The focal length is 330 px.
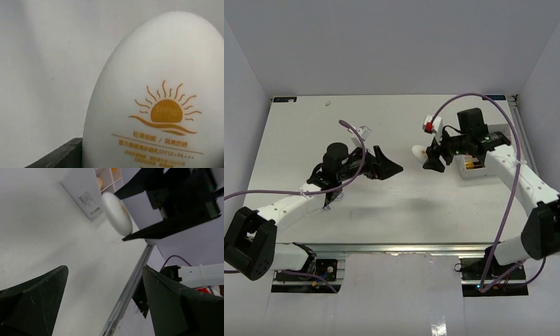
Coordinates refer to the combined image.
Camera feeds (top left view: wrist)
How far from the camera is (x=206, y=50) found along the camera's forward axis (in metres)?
0.119

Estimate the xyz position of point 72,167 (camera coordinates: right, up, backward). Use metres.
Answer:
(-0.015, -0.032, -0.128)

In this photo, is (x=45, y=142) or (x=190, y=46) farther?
(x=45, y=142)

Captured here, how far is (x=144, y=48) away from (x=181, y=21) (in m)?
0.017

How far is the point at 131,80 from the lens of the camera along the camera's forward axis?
0.120 m

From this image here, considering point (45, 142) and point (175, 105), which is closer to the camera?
point (175, 105)

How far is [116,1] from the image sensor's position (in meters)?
0.345

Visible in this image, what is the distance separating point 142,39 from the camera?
12.3 centimetres

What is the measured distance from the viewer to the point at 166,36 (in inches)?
4.70

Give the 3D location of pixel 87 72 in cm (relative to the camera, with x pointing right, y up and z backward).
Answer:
(-2.3, 1.1, -34.0)

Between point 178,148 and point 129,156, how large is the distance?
19mm

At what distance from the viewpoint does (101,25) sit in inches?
13.54

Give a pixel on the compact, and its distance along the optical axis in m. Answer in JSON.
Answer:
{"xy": [162, 114], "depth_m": 0.118}

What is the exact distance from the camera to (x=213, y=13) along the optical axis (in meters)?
0.325

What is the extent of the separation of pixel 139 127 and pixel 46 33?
25.4 centimetres

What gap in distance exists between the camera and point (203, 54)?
0.118 m

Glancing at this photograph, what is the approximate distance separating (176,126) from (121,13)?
24.1cm

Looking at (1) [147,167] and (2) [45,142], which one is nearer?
(1) [147,167]
